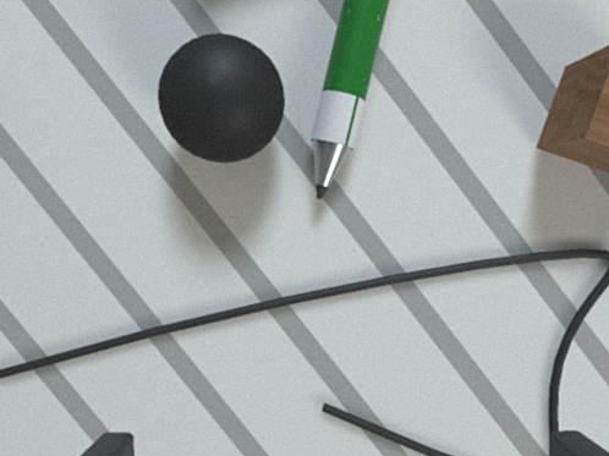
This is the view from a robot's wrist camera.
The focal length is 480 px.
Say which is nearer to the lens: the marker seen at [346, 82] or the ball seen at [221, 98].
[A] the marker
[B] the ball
B
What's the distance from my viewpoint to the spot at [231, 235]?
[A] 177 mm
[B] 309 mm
A
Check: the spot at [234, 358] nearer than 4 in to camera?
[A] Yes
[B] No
B
